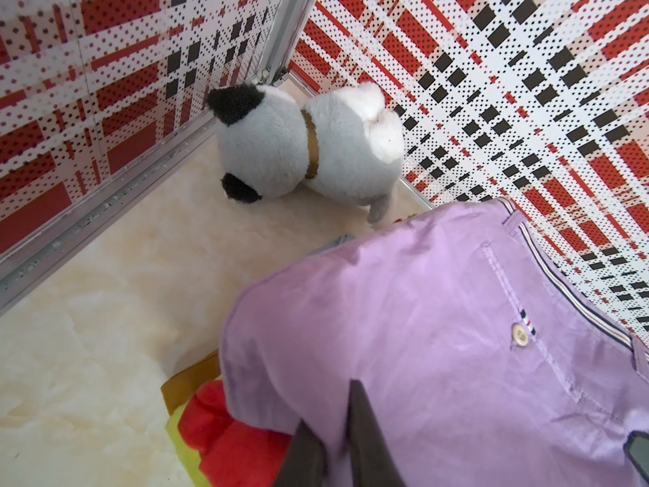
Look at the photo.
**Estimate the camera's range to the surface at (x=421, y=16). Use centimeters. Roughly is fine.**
About 38 centimeters from the camera.

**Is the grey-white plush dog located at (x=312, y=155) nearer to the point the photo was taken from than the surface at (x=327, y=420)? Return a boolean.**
false

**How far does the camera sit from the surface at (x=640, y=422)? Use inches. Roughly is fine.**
It's 8 inches away.

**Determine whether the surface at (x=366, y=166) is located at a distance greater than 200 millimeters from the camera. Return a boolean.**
true

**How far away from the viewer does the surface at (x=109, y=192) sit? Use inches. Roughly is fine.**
13 inches, roughly.

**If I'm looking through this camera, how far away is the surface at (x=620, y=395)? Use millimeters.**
212 millimeters.

